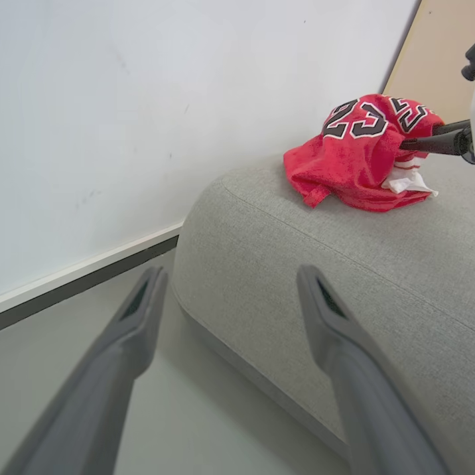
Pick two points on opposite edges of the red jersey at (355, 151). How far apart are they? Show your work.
Real span ~ 16.2 cm
Opposite edges: (297, 147), (425, 156)
Apparent span = sqrt((425 - 297)**2 + (156 - 147)**2) = 128 px
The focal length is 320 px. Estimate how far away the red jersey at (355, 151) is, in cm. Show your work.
Depth = focal length * real span / apparent span = 320 * 16.2 / 128 = 40.5 cm
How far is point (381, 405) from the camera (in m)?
0.061
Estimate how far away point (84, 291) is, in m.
0.669
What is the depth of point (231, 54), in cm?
66.1
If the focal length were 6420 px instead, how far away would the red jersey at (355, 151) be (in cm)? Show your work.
Depth = focal length * real span / apparent span = 6420 * 16.2 / 128 = 812.5 cm
